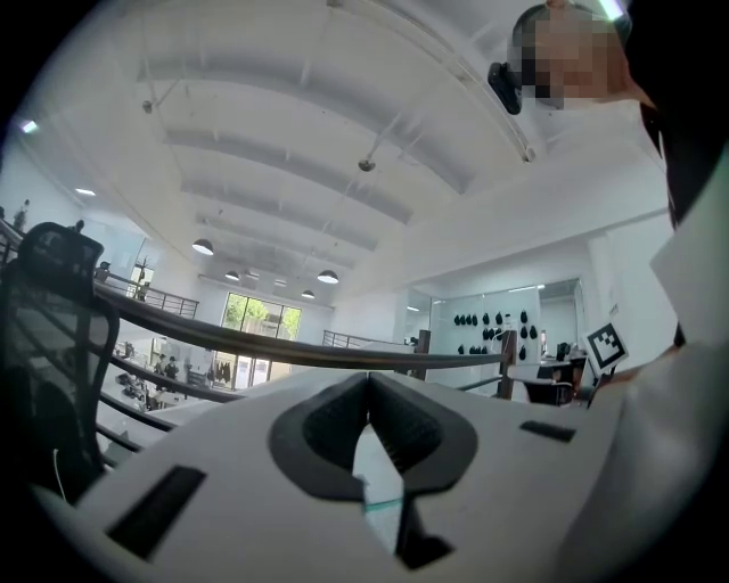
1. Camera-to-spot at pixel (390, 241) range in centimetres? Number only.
434
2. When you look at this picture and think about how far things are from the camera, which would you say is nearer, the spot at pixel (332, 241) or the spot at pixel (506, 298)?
spot at pixel (506, 298)
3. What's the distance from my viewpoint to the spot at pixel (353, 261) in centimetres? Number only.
588
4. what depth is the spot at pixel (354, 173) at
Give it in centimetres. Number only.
280
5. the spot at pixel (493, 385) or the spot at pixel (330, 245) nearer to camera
spot at pixel (493, 385)
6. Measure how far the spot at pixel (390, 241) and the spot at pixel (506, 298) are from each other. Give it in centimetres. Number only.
311
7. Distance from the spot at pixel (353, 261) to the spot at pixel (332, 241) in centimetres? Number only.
124
